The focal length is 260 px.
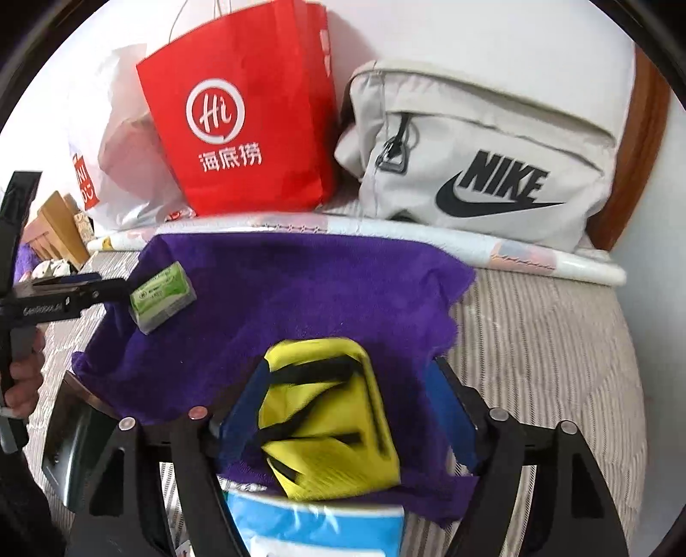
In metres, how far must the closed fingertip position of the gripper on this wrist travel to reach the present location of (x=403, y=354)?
0.072

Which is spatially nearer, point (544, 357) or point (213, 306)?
point (544, 357)

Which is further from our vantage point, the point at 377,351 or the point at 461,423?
the point at 377,351

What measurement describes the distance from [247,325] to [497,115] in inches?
12.03

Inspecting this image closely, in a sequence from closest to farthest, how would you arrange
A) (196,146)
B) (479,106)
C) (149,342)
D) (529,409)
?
(529,409) < (479,106) < (149,342) < (196,146)

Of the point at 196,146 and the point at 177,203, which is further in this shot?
the point at 177,203

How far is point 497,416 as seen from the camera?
0.067m

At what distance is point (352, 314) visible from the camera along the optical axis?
0.219 m

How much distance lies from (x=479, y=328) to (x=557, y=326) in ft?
0.311

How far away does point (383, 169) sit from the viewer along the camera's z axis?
24.3cm

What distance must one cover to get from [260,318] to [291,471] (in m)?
0.143

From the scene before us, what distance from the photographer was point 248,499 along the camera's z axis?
0.093 metres

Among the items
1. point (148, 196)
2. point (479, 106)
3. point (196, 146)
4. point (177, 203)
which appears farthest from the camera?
point (177, 203)

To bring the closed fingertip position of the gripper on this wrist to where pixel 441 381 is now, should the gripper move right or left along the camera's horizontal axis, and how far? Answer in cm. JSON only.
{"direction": "right", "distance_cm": 3.4}

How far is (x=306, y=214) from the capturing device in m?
0.270

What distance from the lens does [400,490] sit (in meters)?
0.106

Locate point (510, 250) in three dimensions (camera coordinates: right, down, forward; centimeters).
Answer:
(16.2, -4.1, 22.7)

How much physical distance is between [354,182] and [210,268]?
0.706 feet

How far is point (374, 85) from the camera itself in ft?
0.668

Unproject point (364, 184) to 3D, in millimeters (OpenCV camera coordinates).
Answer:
(17, -116, 272)

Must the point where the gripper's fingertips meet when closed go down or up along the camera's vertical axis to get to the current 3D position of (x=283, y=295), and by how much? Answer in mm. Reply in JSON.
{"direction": "up", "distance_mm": 33}

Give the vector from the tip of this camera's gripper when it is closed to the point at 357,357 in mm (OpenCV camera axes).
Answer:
(4, 6, 38)

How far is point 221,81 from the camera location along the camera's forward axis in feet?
0.623

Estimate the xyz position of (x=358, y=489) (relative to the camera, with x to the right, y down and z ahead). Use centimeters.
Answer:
(0.4, 9.4, 9.9)

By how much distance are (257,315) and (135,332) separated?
0.156 metres

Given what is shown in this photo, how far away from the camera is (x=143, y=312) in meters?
0.207

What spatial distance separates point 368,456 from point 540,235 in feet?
0.867
